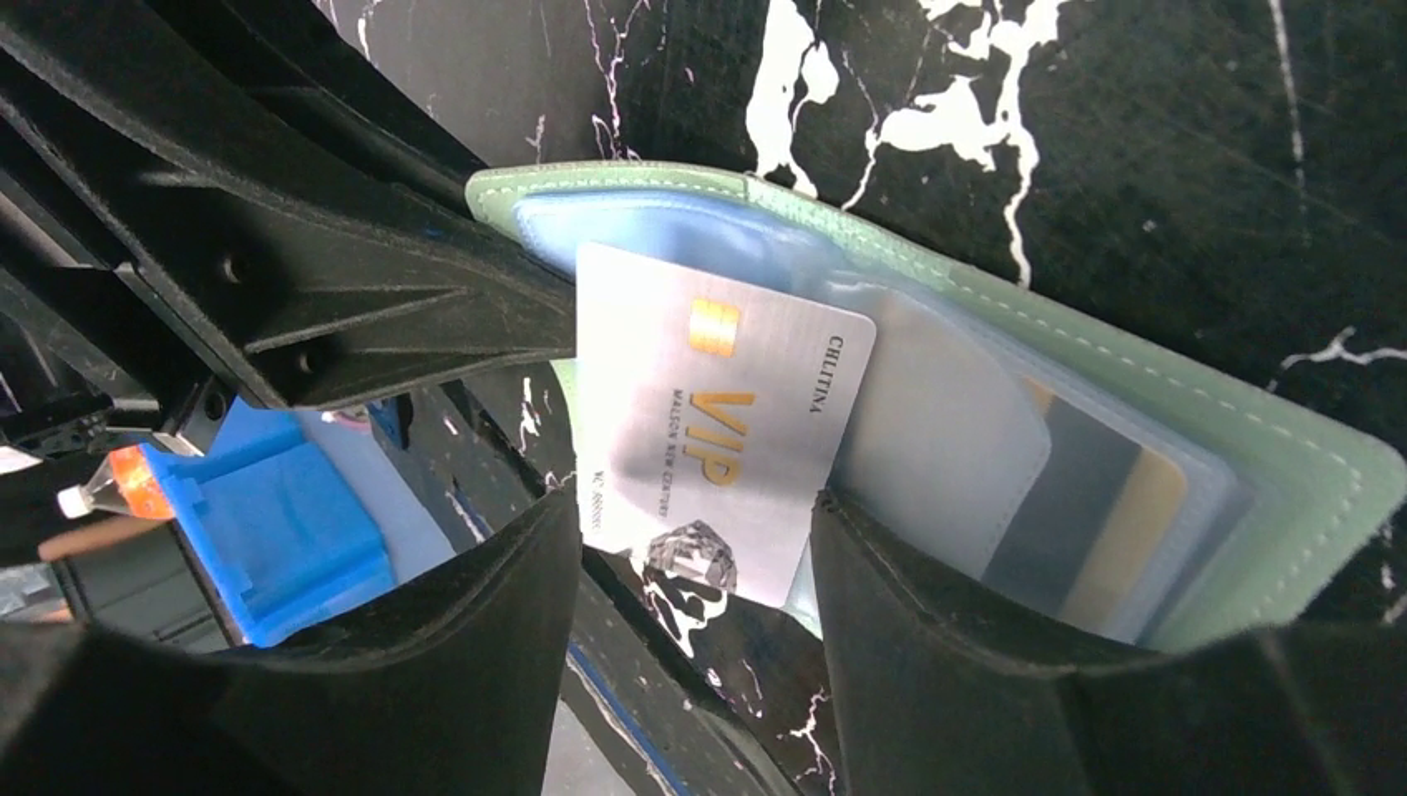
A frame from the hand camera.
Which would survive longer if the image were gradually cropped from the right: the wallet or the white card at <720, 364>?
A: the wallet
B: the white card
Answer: B
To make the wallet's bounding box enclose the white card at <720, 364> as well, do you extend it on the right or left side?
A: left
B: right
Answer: A
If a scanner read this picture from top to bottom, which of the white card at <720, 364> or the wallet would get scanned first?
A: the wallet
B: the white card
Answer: B
